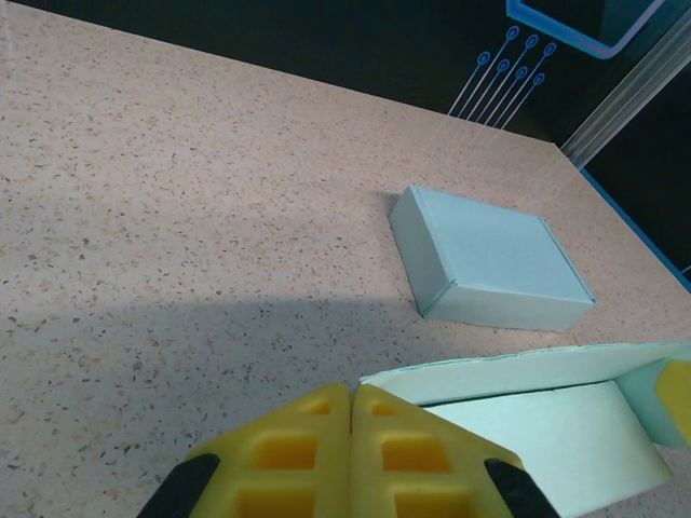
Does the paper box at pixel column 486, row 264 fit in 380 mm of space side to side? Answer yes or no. yes
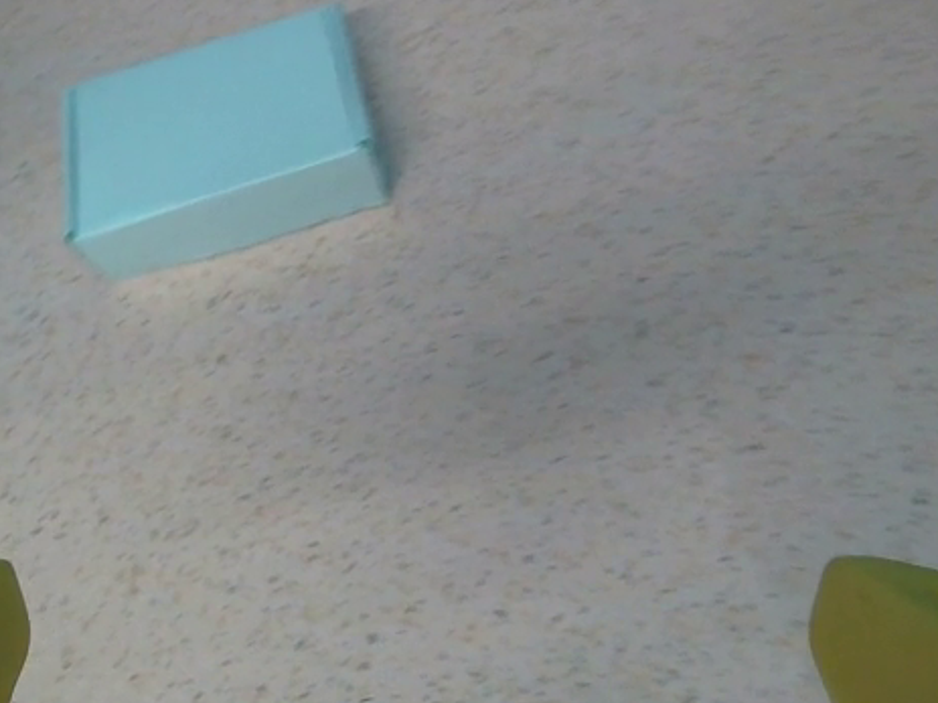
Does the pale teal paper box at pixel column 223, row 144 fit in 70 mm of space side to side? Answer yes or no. no
